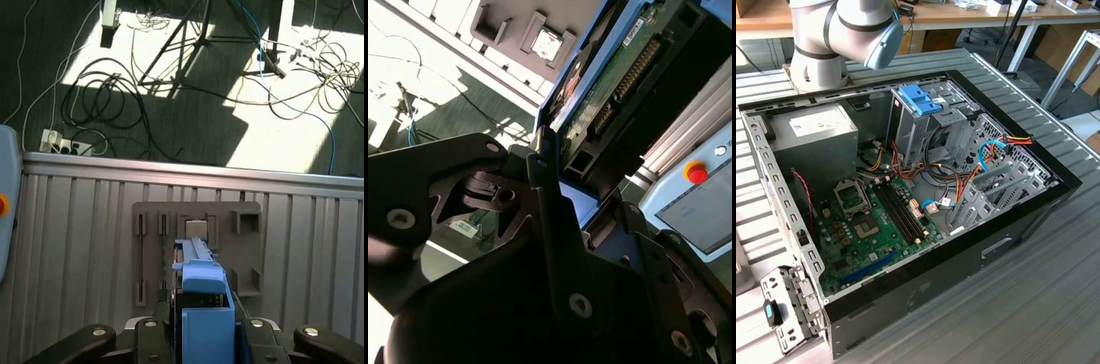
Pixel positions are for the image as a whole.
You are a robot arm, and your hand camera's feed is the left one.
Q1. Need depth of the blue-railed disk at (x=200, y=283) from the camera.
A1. The camera is 121 millimeters from the blue-railed disk at (x=200, y=283).

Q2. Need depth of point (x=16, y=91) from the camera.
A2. The camera is 1356 millimeters from point (x=16, y=91).

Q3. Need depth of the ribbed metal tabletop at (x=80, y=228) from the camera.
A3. The camera is 488 millimeters from the ribbed metal tabletop at (x=80, y=228).

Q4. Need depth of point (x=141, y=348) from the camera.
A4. The camera is 92 millimeters from point (x=141, y=348).

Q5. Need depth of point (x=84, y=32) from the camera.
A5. The camera is 1372 millimeters from point (x=84, y=32).

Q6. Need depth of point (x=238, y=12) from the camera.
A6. The camera is 1360 millimeters from point (x=238, y=12).

